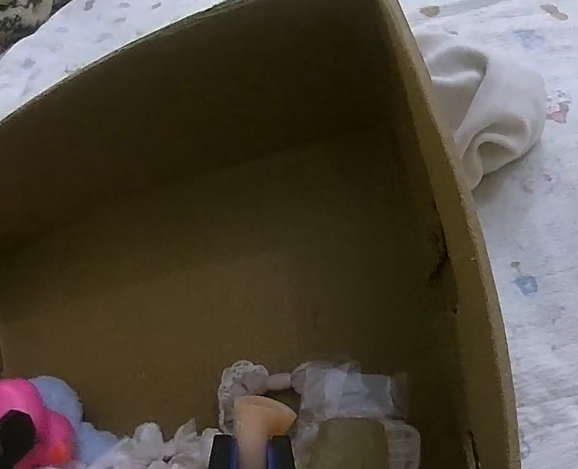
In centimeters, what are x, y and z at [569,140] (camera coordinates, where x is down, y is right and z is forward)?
(-6.7, 16.9, 22.5)

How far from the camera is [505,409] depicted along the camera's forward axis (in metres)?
0.080

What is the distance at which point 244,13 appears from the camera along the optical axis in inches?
5.04

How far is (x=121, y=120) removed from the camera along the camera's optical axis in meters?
0.169

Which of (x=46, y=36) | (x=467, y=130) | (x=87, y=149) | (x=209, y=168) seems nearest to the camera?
(x=87, y=149)

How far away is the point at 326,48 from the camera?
0.492 ft

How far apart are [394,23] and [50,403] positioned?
0.218 metres

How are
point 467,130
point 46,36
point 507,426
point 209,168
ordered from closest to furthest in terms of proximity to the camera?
1. point 507,426
2. point 467,130
3. point 209,168
4. point 46,36

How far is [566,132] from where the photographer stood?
0.749ft

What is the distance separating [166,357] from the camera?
21.0 cm

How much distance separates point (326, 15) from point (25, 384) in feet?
0.630

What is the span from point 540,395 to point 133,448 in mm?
193

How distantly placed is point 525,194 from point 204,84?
174 mm

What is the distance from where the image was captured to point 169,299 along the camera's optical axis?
0.218 meters

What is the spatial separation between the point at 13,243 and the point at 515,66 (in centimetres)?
32.1

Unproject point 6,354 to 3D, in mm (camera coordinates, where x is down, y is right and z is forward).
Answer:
(72, -193, 244)

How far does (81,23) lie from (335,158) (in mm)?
646

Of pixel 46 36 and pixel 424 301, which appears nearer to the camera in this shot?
pixel 424 301

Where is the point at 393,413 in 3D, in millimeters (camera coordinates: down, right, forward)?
(71, 44, 165)

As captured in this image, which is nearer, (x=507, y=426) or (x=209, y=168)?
(x=507, y=426)

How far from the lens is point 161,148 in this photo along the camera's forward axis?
0.198m

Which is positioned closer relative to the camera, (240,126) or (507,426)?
(507,426)

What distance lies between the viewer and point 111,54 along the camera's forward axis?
134 millimetres
